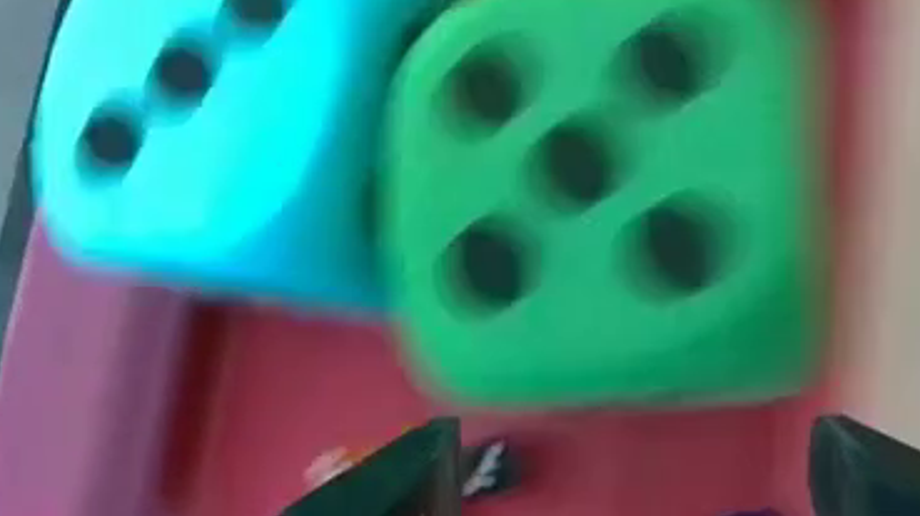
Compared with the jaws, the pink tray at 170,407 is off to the left.
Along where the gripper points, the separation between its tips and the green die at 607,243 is 3.1 cm.
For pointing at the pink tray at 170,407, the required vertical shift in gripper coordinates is down.
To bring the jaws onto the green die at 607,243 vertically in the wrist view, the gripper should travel 2.0 cm up.
